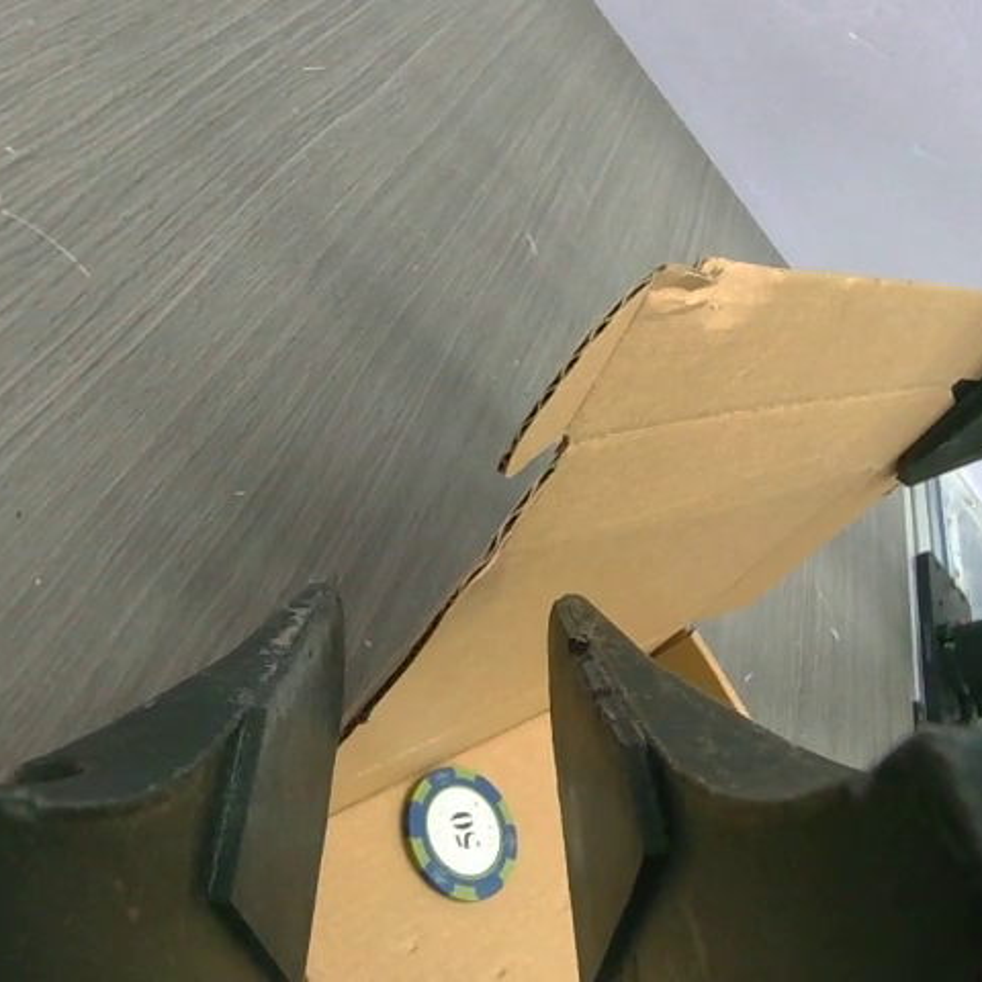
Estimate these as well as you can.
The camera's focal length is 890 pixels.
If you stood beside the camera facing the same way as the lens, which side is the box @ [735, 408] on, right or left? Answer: right
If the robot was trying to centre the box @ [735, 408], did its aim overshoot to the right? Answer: no
